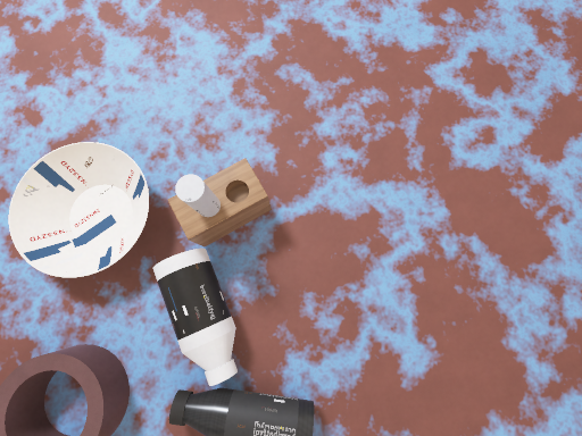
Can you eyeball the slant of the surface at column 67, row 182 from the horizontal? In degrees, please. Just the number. 46
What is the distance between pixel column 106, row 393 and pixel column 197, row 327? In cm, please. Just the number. 11
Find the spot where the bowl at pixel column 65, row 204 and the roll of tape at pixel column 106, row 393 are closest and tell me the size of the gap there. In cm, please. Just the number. 7
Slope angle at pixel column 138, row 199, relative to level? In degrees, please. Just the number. 47
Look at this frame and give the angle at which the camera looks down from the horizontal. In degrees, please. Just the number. 78
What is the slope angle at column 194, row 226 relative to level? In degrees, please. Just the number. 1
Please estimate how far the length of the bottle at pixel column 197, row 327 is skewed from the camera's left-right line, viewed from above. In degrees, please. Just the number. 66
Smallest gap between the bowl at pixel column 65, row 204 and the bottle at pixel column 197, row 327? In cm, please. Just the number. 3
